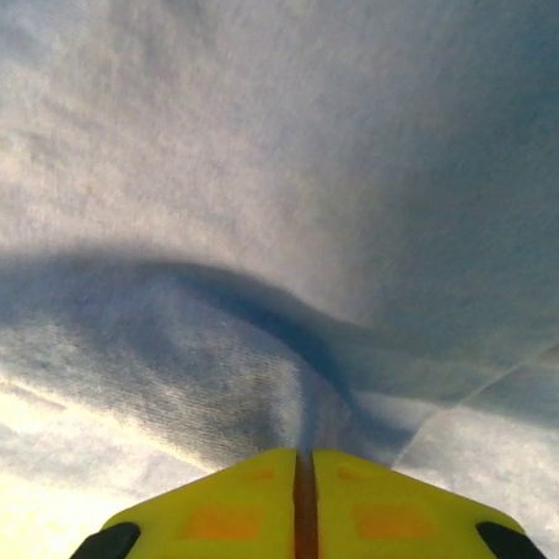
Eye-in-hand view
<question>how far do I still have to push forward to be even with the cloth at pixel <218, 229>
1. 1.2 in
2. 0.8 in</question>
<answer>2.</answer>
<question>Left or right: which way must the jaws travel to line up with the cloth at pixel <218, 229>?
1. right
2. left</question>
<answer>2.</answer>
